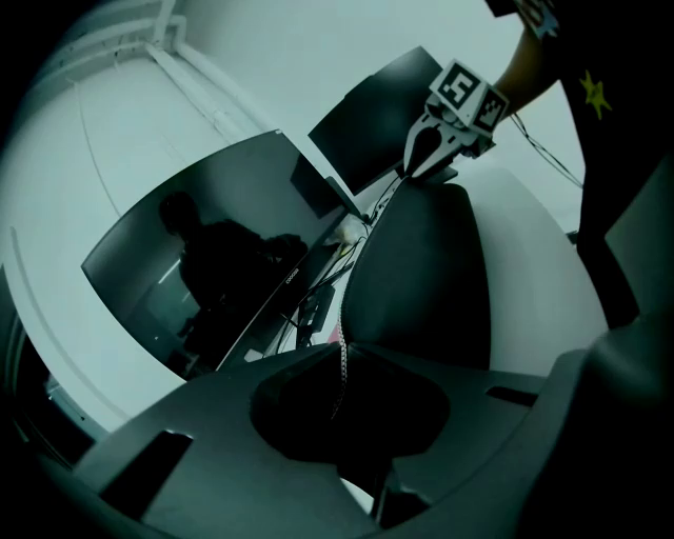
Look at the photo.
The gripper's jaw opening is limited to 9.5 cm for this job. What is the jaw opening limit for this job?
9.5 cm

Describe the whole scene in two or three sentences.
The camera looks at a workspace with pale walls, where two monitors with dark screens stand near some cables. A person's arm reaches in from the upper right beside a gripper carrying a block of black-and-white markers, and a person's dark reflection shows in the nearer screen. Dark parts of the camera's own gripper fill the bottom of the view.

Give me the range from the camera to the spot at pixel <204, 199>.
10.1 inches

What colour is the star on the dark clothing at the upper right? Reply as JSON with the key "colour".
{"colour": "yellow"}

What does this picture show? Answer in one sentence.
A tilted fisheye view of a desk area with two dark monitors, a large black object in the middle and a second gripper with square black-and-white markers.

